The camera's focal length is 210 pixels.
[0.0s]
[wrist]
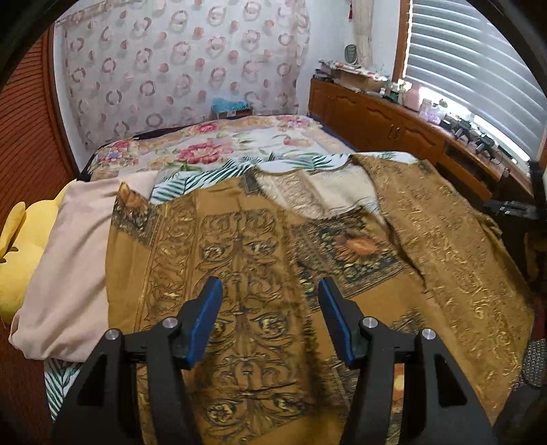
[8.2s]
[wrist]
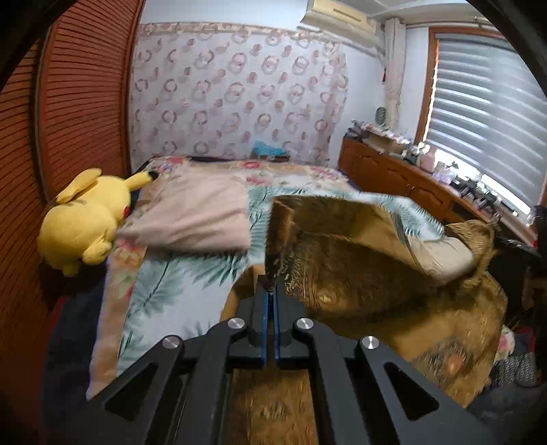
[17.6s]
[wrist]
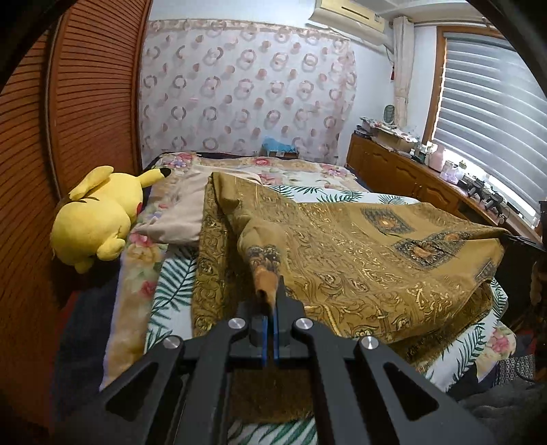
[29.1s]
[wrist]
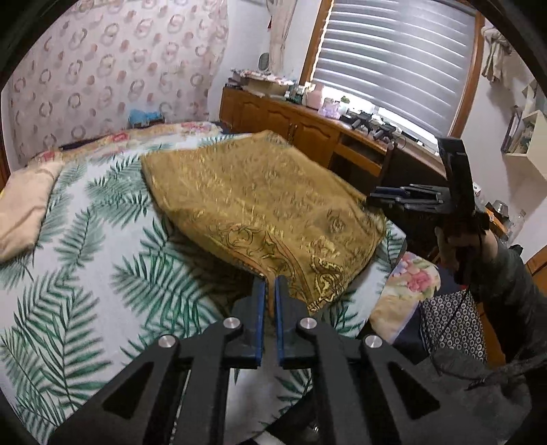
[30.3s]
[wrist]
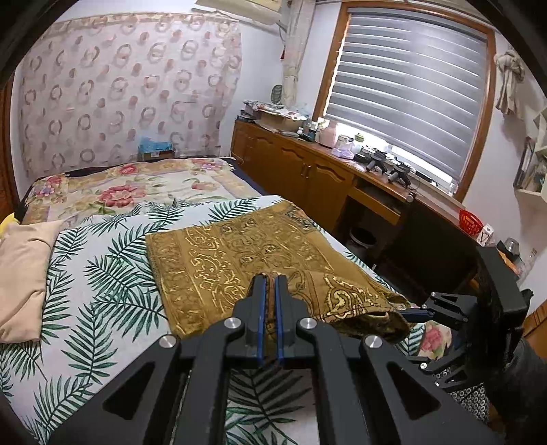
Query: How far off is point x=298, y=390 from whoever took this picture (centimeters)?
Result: 18.1
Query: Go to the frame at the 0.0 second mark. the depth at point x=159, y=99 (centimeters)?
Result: 137.5
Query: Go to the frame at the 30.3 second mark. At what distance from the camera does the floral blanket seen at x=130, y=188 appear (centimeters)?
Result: 92.1
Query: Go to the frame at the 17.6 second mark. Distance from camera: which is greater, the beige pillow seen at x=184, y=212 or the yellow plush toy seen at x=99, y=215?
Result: yellow plush toy
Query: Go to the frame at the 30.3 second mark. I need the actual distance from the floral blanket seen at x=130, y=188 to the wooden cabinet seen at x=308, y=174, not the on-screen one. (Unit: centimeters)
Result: 119.9
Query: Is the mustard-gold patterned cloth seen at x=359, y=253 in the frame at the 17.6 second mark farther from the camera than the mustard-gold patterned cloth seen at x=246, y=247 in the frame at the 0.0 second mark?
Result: Yes
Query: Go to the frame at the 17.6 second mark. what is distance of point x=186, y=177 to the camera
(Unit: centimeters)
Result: 40.6
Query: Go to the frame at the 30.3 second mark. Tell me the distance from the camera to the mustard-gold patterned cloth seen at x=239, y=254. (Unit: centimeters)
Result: 32.6
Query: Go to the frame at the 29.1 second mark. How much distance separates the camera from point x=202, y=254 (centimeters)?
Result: 21.7
